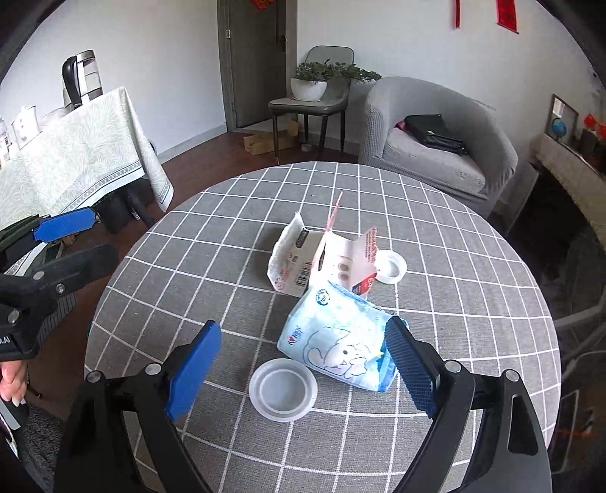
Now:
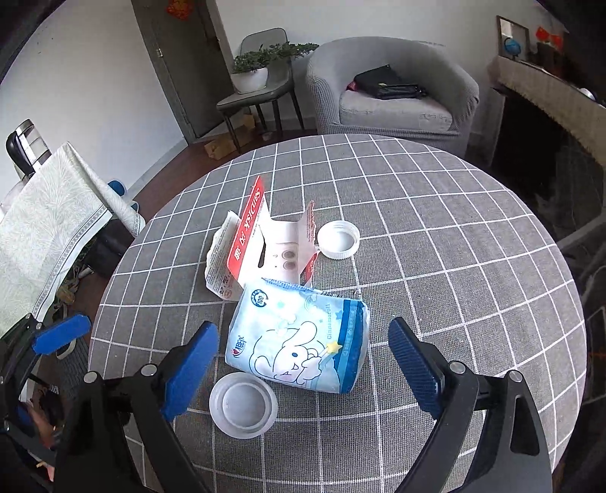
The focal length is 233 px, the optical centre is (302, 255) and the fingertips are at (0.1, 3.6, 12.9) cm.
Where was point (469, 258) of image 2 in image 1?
[483, 309]
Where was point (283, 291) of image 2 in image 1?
[343, 297]
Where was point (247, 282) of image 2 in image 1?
[313, 281]
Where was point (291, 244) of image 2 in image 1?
[346, 258]
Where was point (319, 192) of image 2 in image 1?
[373, 221]
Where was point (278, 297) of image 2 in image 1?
[338, 300]
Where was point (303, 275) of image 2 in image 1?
[358, 288]
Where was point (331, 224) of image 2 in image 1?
[385, 252]
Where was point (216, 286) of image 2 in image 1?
[274, 276]
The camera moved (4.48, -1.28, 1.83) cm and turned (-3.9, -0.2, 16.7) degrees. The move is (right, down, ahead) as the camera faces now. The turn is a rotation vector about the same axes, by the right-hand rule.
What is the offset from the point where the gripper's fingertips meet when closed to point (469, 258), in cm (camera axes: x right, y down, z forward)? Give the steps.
Match in image 1: (483, 309)
Lens distortion: too large to triangulate
Estimated depth ≈ 14.3 cm
Right of the camera ≈ 12.6 cm
Down from the camera ≈ 0.2 cm
Offset = (right, down, depth) - fingertips = (12.6, 0.2, 14.3) - (0.1, 3.6, 12.9) = (12.5, -3.4, 1.4) cm
Would closing now pinch that exact spot? no
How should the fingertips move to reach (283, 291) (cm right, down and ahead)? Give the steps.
Match in image 1: (343, 297)
Lens distortion: small
With the camera's turn undone = (343, 297) rotated by (3.9, 0.2, -16.7) degrees = (351, 268)
Shift in x = 351 - 283 = 68 px
Pixels from centre = 351 - 302 = 49 px
Depth = (focal length × move right - pixels from centre × move ahead) / shift = (233 × 4.48 - 49 × 1.83) / 68 = (1043.84 - 89.67) / 68 = 954.17 / 68 = 14.0 cm
Right of the camera = (x - centre x) × depth / focal length = (283 - 302) × 14.0 / 233 = -1.1 cm
Down from the camera = (y - centre y) × depth / focal length = (291 - 255) × 14.0 / 233 = 2.2 cm
Offset = (right, down, depth) - fingertips = (-1.1, 2.2, 14.0) - (0.1, 3.6, 12.9) = (-1.2, -1.4, 1.1) cm
Would closing now pinch that exact spot? maybe
